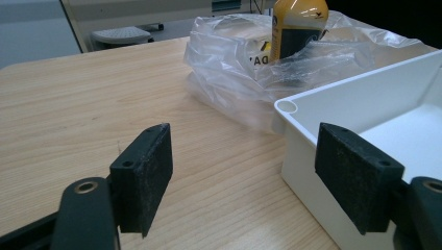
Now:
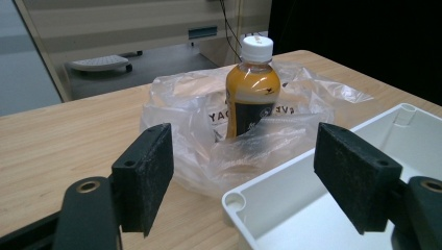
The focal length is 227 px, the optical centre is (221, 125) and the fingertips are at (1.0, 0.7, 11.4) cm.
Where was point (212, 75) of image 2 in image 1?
[250, 19]
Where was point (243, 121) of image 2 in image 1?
[288, 48]
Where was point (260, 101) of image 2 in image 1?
[308, 26]
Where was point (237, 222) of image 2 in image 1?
[291, 120]
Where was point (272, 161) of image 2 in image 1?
[321, 80]
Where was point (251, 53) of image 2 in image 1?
out of view
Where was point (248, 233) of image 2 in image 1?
[303, 129]
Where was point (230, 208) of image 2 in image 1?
[283, 111]
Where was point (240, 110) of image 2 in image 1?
[286, 38]
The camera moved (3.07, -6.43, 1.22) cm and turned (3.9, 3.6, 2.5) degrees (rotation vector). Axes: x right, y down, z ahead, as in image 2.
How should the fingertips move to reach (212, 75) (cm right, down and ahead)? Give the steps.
Match in image 1: (250, 19)
Lens distortion: small
Corrected for the turn = (250, 19) rotated by (-3.9, -3.6, -2.5) degrees = (231, 37)
Parallax in y = 37 - 75 = -38 px
Pixels from centre = 37 - 125 = -88 px
Depth = (focal length · move down - pixels from centre · move ahead) / parallax = (227 · (-6.43) - (-88) · 1.22) / (-38) = (-1459.61 - (-107.36)) / (-38) = -1352.25 / (-38) = 35.6 cm
Right of the camera = (x - centre x) · depth / focal length = (212 - 221) · 35.6 / 227 = -1.4 cm
Down from the camera = (y - centre y) · depth / focal length = (75 - 125) · 35.6 / 227 = -7.8 cm
Offset = (right, down, depth) - fingertips = (-1.4, -7.8, 35.6) - (1.0, 0.7, 11.4) = (-2.4, -8.5, 24.2) cm
Between the fingers? no
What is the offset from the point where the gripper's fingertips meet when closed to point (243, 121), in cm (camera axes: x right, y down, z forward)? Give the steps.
Match in image 1: (288, 48)
Lens distortion: small
Corrected for the turn = (288, 48) rotated by (-3.9, -3.6, -2.5) degrees = (269, 64)
Parallax in y = 64 - 121 = -57 px
Pixels from centre = 64 - 125 = -61 px
Depth = (focal length · move down - pixels from centre · move ahead) / parallax = (227 · (-6.43) - (-61) · 1.22) / (-57) = (-1459.61 - (-74.42)) / (-57) = -1385.19 / (-57) = 24.3 cm
Right of the camera = (x - centre x) · depth / focal length = (243 - 221) · 24.3 / 227 = 2.4 cm
Down from the camera = (y - centre y) · depth / focal length = (121 - 125) · 24.3 / 227 = -0.4 cm
Offset = (right, down, depth) - fingertips = (2.4, -0.4, 24.3) - (1.0, 0.7, 11.4) = (1.4, -1.1, 12.9) cm
Between the fingers? no
